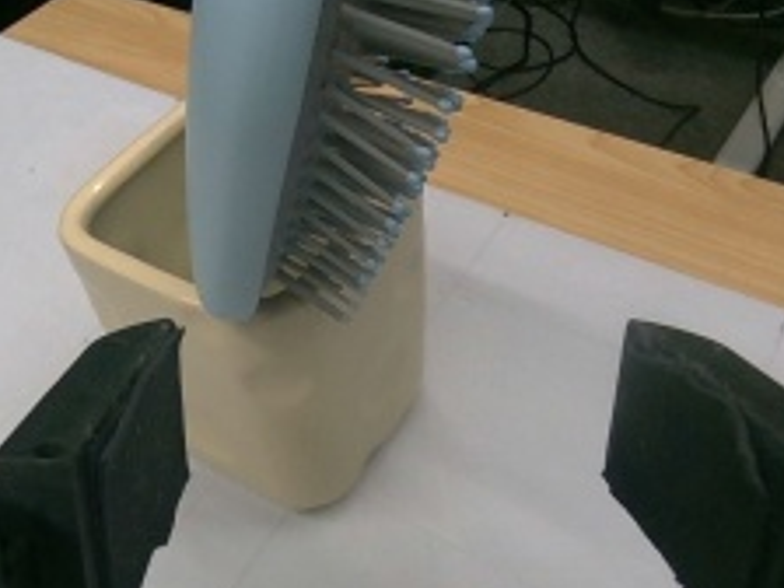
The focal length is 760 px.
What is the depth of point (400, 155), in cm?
13.5
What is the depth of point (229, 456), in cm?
24.2
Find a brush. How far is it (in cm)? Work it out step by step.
Pixel: (337, 15)
Endpoints: (187, 129), (446, 129)
Size in pixels = 446 - 187 = 259 px
Physical size ≈ 4.5 cm
Depth = focal length × physical size / size in pixels = 760 × 4.5 / 259 = 13.2 cm
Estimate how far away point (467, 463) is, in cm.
26.8
